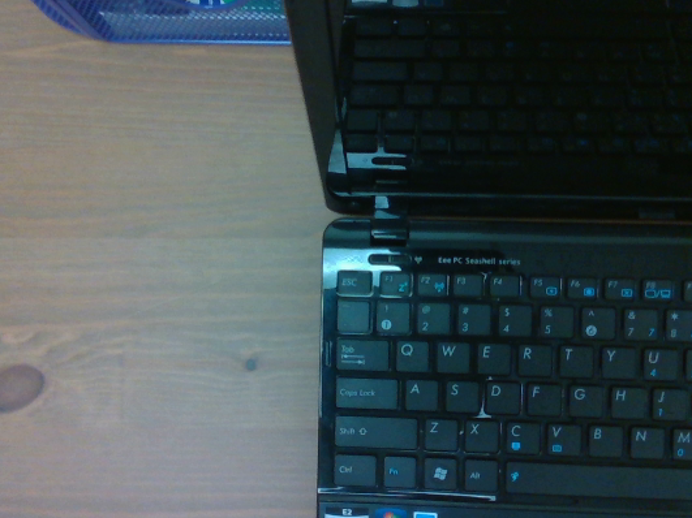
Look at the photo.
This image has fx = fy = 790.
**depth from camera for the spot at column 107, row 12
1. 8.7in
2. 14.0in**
2

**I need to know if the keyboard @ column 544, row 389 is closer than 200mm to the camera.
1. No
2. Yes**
1

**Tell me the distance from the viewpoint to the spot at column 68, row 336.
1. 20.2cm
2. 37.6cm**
2

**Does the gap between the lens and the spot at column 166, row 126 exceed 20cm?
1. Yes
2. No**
1

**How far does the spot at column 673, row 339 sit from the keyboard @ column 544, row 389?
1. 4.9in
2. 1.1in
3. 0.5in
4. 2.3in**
4

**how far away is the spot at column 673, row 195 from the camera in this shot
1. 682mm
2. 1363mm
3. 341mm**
3

